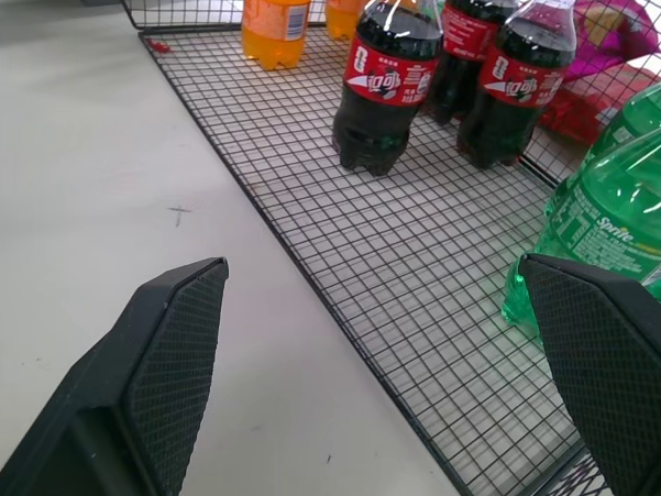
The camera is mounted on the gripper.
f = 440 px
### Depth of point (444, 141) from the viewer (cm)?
about 41.3 cm

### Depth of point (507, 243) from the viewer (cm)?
about 33.3 cm

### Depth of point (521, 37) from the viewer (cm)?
about 31.1 cm

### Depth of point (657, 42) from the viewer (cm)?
about 44.5 cm

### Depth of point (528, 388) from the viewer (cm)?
about 25.0 cm

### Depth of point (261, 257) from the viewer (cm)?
about 27.4 cm

